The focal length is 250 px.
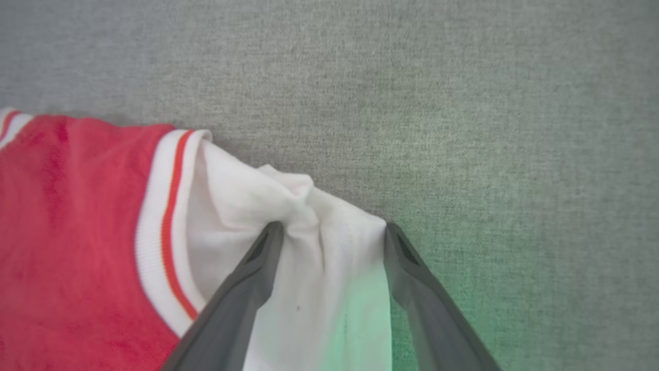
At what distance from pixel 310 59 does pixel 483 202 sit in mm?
88

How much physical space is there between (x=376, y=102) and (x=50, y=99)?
154 millimetres

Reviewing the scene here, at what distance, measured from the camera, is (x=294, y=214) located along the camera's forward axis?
91 millimetres

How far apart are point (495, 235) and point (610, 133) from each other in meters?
0.060

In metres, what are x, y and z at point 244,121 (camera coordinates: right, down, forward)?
(-0.034, -0.026, 0.105)

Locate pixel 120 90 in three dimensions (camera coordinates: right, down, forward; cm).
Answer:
(-9.4, -4.3, 11.3)

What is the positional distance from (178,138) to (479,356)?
0.110m

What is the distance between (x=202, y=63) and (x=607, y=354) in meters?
0.192

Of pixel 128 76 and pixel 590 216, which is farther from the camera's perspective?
pixel 128 76

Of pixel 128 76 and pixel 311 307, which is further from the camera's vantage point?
pixel 128 76

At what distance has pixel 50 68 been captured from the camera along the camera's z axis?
0.120m

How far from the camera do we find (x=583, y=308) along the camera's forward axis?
3.41 inches

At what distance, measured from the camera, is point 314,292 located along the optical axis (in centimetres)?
9.1

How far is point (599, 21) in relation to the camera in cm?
9.8

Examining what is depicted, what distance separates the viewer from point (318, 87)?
104 millimetres

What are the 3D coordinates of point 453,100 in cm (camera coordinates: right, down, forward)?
(4.9, -3.3, 9.9)

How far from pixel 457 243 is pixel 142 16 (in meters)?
0.171

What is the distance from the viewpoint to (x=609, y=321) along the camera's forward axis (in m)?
0.085

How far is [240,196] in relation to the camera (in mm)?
91

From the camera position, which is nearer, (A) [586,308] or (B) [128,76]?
(A) [586,308]

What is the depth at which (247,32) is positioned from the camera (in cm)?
11.0
